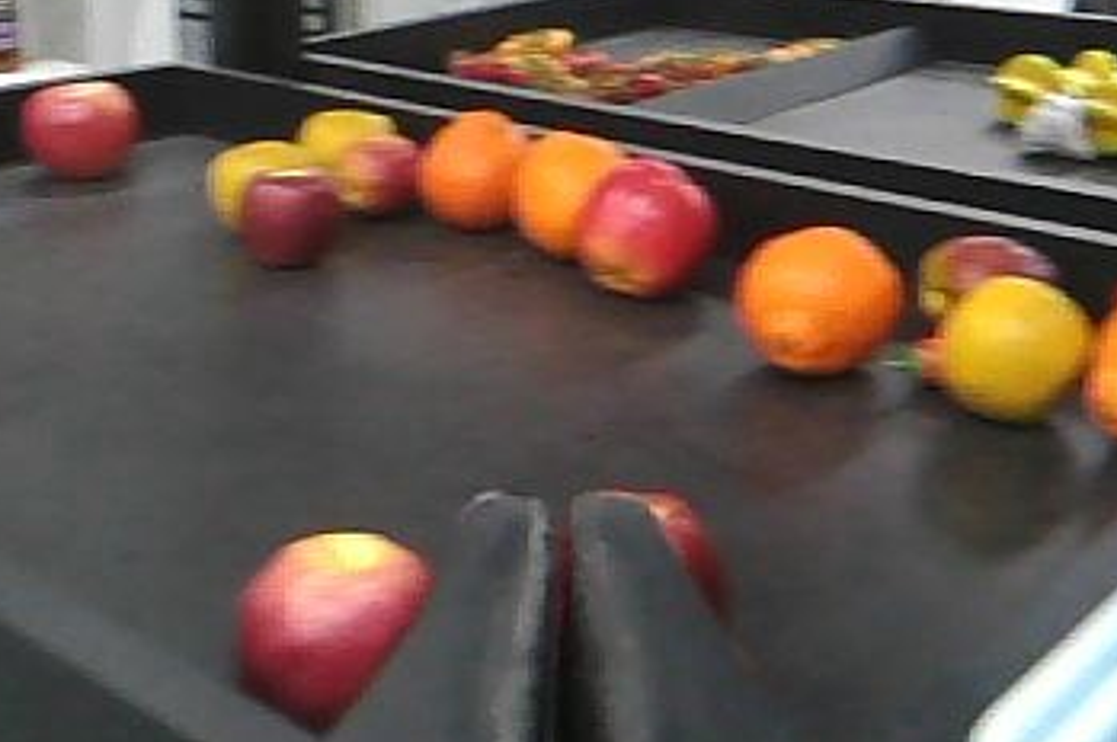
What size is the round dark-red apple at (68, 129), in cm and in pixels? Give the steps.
True span ≈ 10.0 cm
Opposite edges: (20, 129), (139, 129)
Span in the image = 139 - 20 = 119 px
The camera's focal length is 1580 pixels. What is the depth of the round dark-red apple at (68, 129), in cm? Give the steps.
Depth = focal length × true span / span in the image = 1580 × 10.0 / 119 = 132.8 cm
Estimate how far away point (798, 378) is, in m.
0.963
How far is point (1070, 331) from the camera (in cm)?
86.4
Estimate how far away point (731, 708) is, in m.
0.087
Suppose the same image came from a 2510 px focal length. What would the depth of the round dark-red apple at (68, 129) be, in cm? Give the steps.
Depth = focal length × true span / span in the image = 2510 × 10.0 / 119 = 210.9 cm
